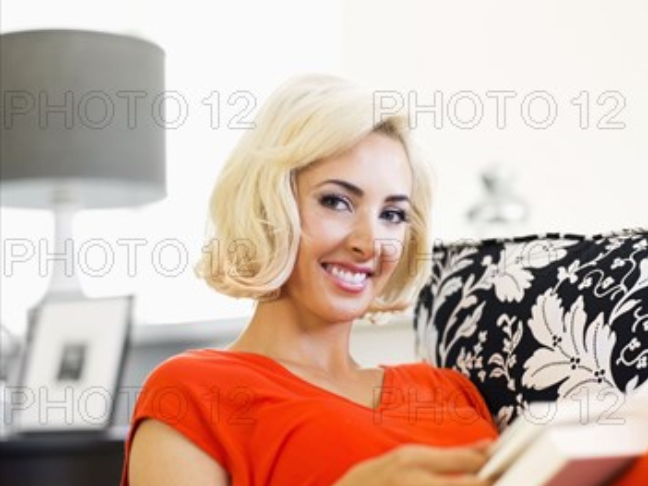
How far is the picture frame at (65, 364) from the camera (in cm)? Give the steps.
Opposite edges: (80, 295), (55, 433)
Real size ≈ 27.2 cm
Apparent size = sqrt((80 - 55)^2 + (433 - 295)^2) = 140 px
Focal length ≈ 1350 px
Depth = focal length * real size / apparent size = 1350 * 27.2 / 140 = 262.3 cm
